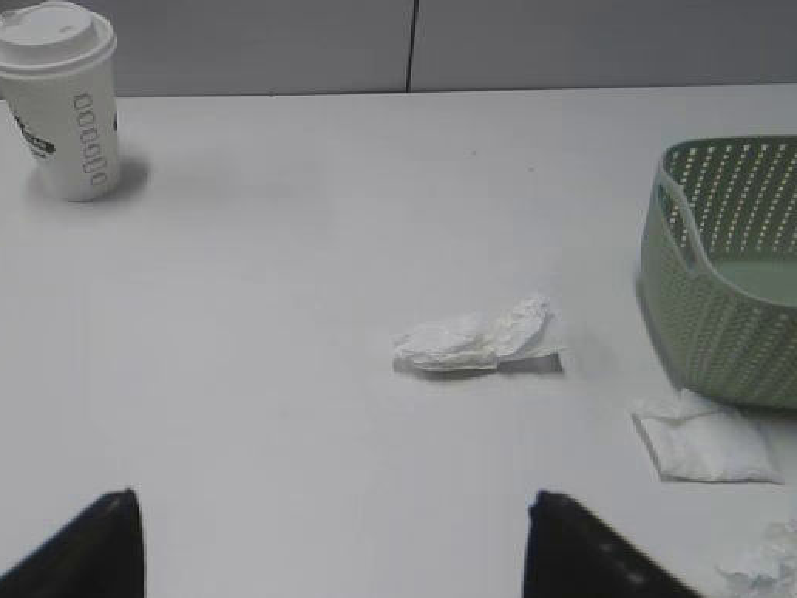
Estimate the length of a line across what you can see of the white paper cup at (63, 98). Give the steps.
True span ≈ 7.5 cm
Edge pixels: (17, 124), (112, 72)
Apparent span = √((112 - 17)² + (124 - 72)²) = 108 px
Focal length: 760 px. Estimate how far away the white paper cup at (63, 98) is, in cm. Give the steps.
Distance from the camera = focal length · true span / apparent span = 760 · 7.5 / 108 = 52.8 cm
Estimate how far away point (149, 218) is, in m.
0.56
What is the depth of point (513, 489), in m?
0.41
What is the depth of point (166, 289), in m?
0.51
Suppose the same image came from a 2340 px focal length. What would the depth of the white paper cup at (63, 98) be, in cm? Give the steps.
Distance from the camera = focal length · true span / apparent span = 2340 · 7.5 / 108 = 162.5 cm
